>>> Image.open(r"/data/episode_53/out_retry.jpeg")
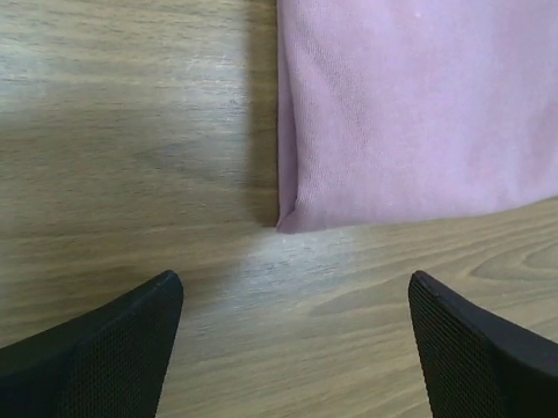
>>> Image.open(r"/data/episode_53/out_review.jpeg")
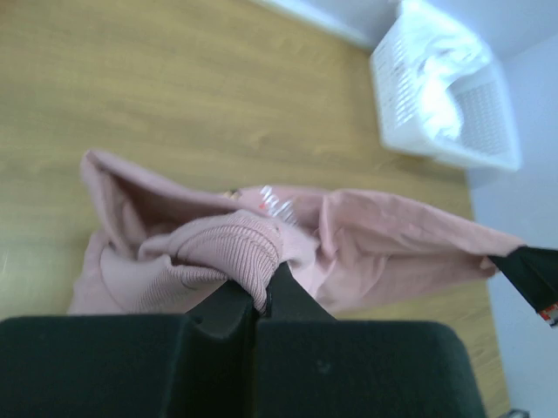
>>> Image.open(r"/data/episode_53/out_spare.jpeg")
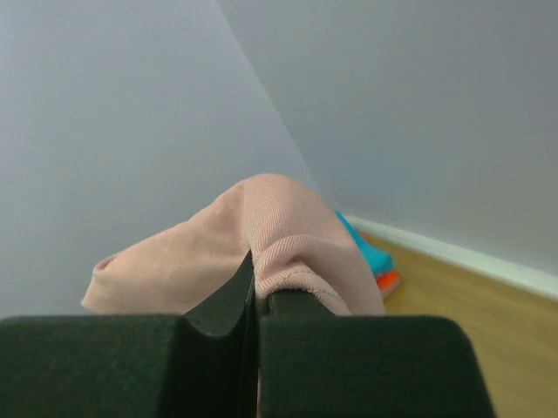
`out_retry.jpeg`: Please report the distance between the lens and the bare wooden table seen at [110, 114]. It's about 14.8 centimetres away.
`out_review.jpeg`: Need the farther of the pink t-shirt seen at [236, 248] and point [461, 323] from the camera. Point [461, 323] is the more distant one.
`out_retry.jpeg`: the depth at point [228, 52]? The camera is 16.0 centimetres from point [228, 52].
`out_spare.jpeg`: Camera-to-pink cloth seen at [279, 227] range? Around 12.1 centimetres.
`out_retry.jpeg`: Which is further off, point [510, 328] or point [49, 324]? Point [49, 324] is further away.
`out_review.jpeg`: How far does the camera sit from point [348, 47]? Approximately 62.2 centimetres.
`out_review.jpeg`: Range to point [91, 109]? Depth: 34.6 centimetres.
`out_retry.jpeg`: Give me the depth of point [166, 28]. Point [166, 28] sits about 15.1 centimetres away.
